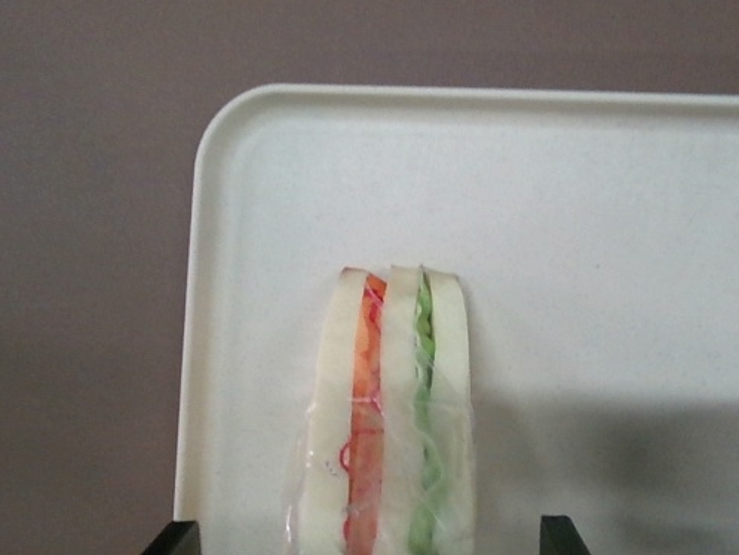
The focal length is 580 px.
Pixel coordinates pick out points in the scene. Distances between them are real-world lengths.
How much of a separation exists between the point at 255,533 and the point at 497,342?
127 mm

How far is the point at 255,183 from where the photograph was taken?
23.9 cm

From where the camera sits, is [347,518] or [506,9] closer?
[347,518]

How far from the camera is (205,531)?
239 millimetres

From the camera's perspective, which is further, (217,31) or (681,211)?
(217,31)

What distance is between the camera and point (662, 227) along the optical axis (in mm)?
204

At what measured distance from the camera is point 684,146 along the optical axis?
203 mm

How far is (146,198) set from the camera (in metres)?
0.255

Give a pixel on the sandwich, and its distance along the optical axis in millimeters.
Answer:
(382, 457), 155 millimeters

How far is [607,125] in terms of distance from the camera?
21.0cm

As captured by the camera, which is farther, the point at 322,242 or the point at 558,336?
the point at 322,242

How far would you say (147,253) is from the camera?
0.832 feet

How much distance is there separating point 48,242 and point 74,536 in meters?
0.131

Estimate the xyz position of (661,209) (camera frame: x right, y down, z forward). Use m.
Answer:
(0.106, -0.025, 0.204)

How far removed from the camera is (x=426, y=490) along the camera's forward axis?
0.491ft

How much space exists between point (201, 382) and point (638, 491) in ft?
0.577

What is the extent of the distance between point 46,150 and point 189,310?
0.103 metres

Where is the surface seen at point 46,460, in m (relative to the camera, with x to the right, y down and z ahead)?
(-0.144, 0.082, 0.262)
